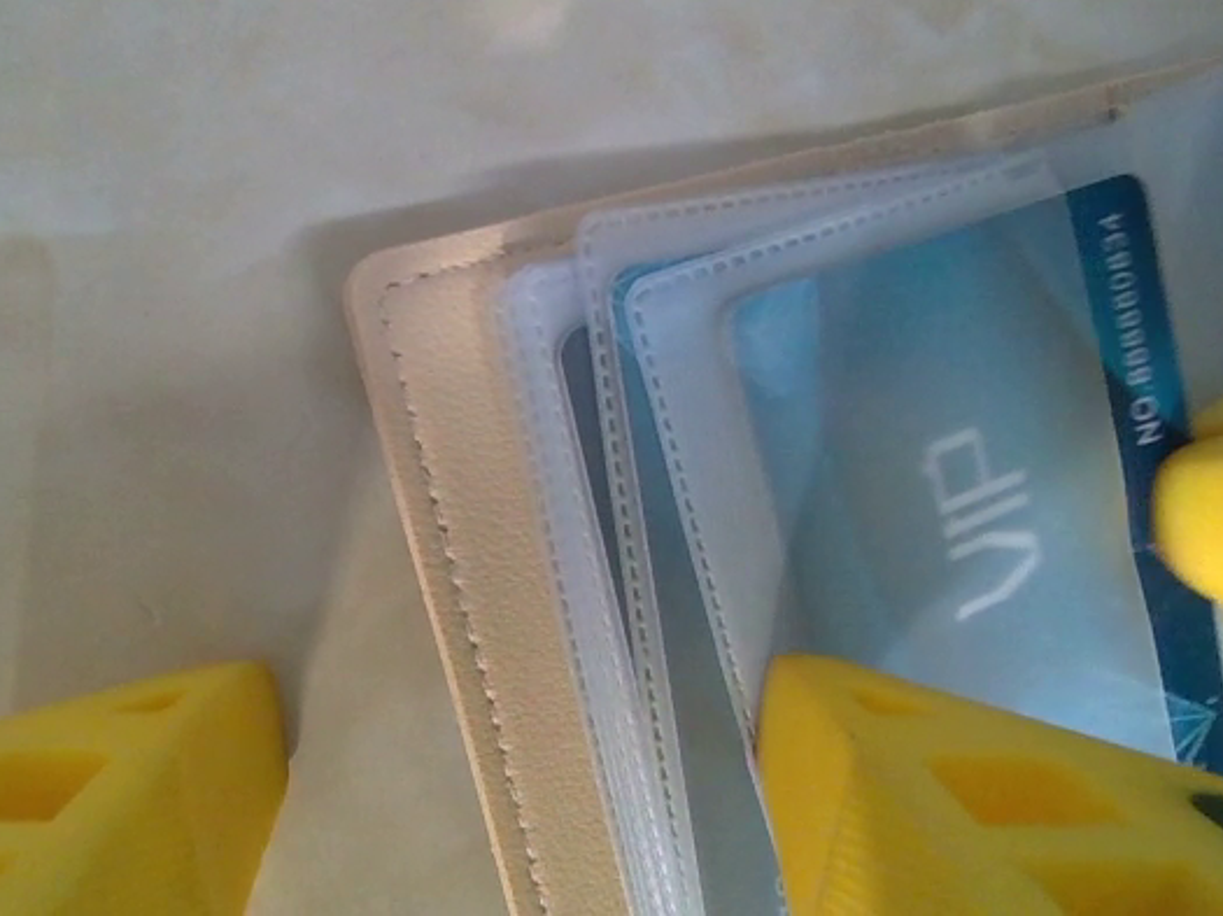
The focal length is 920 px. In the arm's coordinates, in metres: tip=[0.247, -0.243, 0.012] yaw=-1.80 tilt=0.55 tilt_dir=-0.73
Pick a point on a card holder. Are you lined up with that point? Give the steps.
Card holder: at (453, 497)
Where the gripper would land: (498, 680)
Gap right in the image: about -0.006 m
Gap up in the image: about 0.020 m
Image right, in the arm's axes = (cos(yaw), sin(yaw)) = (cos(-1.80), sin(-1.80)) = (-0.227, -0.974)
Image up, in the arm's axes = (-sin(yaw), cos(yaw)) = (0.974, -0.227)
Move = gap right * image right + gap up * image up = -0.006 * (-0.227, -0.974) + 0.020 * (0.974, -0.227) = (0.021, 0.001) m
Target = tip + move = (0.247, -0.243) + (0.021, 0.001) = (0.268, -0.242) m
Length of the move = sqrt(0.021^2 + 0.001^2) = 0.021 m
Lined up (within 0.02 m)? 0.021 >= 0.02, so no
